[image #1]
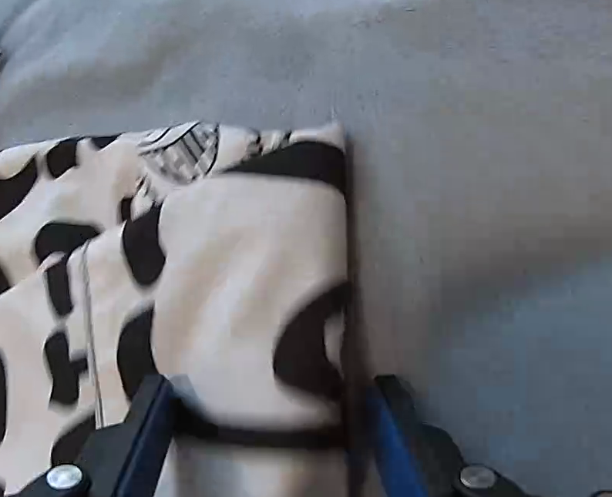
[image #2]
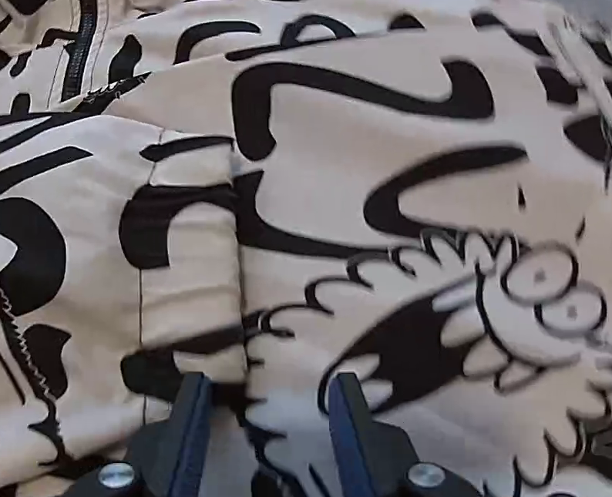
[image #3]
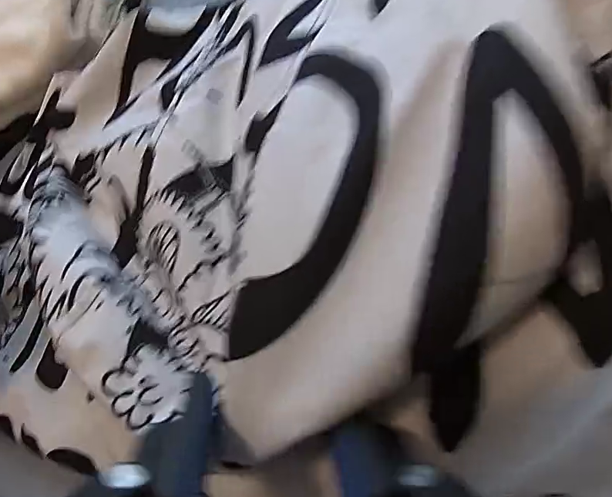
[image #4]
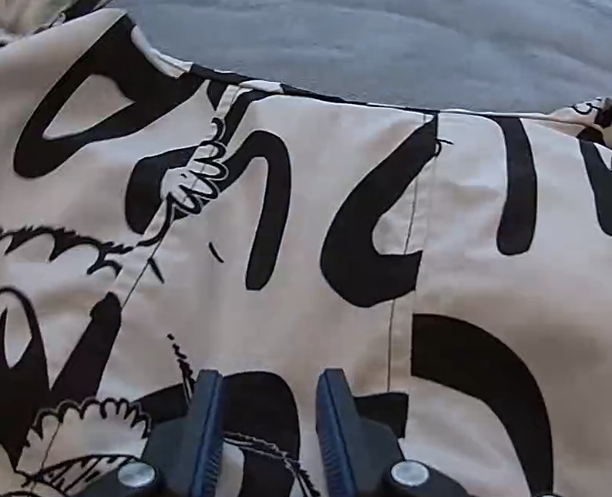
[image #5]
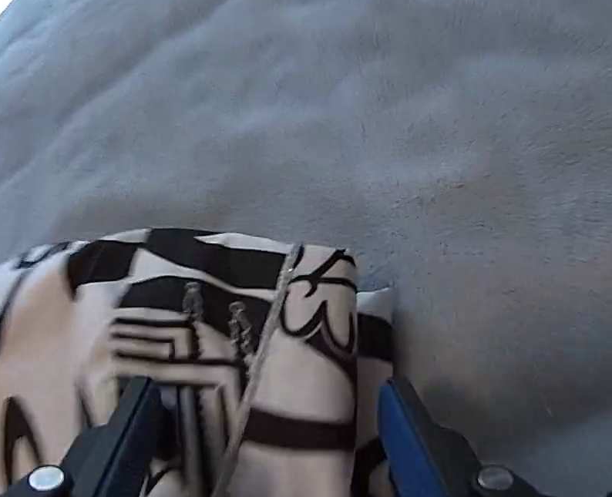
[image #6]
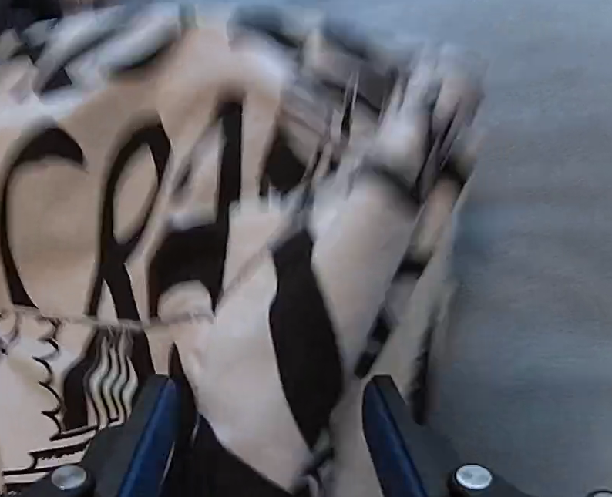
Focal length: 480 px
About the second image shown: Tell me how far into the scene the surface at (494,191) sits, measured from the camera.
15.0 cm
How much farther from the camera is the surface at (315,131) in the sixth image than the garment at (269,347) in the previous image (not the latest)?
3.4 cm
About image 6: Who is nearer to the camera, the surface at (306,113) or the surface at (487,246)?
the surface at (306,113)
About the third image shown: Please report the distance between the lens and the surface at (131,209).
20.5 cm
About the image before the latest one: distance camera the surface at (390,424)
10.4 cm
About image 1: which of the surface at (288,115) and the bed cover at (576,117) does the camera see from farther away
the surface at (288,115)
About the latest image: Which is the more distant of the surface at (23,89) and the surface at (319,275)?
the surface at (23,89)
